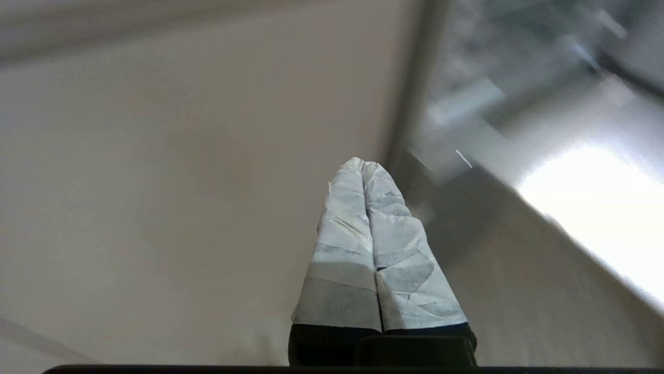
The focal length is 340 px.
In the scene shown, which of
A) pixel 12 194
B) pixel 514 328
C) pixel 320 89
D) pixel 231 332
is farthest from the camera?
pixel 514 328

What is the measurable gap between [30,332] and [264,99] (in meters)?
0.341

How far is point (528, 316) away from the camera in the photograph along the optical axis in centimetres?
117.2

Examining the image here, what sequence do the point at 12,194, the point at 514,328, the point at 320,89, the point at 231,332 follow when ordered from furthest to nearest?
the point at 514,328, the point at 231,332, the point at 320,89, the point at 12,194

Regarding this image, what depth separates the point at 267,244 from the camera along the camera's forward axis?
0.458m

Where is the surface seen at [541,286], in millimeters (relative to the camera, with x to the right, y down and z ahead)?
(768, 346, 1232)

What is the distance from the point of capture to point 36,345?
0.364 meters

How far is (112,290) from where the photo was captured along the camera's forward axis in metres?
0.363

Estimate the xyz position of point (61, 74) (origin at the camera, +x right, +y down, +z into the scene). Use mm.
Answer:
(-166, -73, 205)

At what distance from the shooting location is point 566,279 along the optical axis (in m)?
1.254

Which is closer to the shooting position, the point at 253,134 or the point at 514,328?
the point at 253,134

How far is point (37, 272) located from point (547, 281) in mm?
1441

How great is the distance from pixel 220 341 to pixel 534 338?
3.448 feet

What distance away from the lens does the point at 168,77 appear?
23.5cm

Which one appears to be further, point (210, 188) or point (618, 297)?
point (618, 297)

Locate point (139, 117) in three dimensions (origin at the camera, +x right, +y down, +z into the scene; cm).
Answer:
(-14.0, -5.4, 24.3)

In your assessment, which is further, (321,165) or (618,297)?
(618,297)

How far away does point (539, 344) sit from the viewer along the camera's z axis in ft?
3.683

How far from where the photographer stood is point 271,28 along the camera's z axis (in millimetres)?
252

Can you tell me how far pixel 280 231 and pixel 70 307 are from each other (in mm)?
237

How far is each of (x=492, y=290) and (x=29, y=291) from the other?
1285mm

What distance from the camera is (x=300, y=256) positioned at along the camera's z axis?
0.527 m

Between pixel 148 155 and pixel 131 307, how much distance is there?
0.232 m
